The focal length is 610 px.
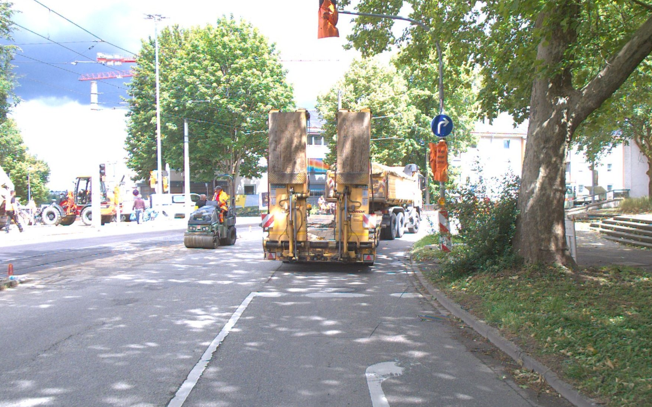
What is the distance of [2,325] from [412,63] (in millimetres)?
13339

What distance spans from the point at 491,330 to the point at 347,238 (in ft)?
20.2

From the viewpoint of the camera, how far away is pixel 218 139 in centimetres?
4421

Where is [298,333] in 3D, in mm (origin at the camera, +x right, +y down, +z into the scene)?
(-327, 1498, 7363)

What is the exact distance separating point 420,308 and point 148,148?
144 feet

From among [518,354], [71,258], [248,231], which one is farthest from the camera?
[248,231]

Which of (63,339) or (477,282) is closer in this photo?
(63,339)

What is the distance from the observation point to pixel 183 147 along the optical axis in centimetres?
4418

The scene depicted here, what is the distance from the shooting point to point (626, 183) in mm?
36486

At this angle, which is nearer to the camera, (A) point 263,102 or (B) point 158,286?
(B) point 158,286

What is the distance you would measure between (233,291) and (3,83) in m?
46.8

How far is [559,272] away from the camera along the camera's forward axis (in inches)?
380

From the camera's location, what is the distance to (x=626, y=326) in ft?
20.9

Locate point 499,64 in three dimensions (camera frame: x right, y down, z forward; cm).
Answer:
(403, -308, 1417)

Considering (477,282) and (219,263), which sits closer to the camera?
(477,282)

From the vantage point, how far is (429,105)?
210 ft

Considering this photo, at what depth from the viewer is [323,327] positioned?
7.62 meters

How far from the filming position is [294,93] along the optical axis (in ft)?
149

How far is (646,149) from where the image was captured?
91.3 feet

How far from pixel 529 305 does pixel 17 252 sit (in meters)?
15.1

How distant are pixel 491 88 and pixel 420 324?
25.7ft

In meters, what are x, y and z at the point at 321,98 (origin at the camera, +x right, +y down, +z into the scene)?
(-0.44, -9.63, 58.27)

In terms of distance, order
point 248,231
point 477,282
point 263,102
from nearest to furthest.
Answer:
1. point 477,282
2. point 248,231
3. point 263,102
